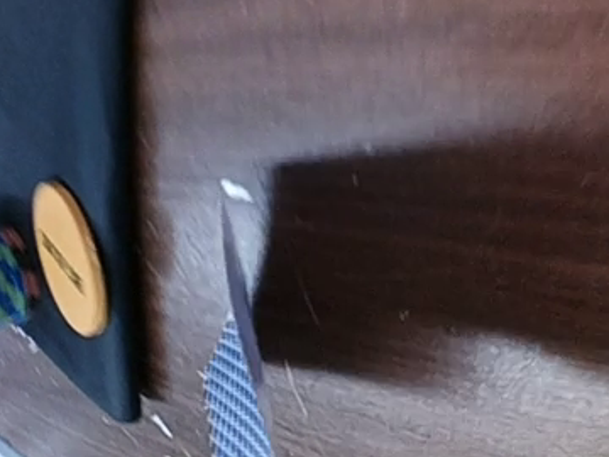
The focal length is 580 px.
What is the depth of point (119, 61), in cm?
14.4
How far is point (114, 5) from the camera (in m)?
0.138
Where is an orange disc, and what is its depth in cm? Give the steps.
Position in the image: (70, 258)
Opposite edges: (48, 181), (91, 338)
Size in the image = √((91 - 48)² + (338 - 181)²) = 163 px
Physical size ≈ 5.0 cm
Distance = focal length · physical size / size in the image = 580 · 5.0 / 163 = 17.8 cm
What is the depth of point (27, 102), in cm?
17.5
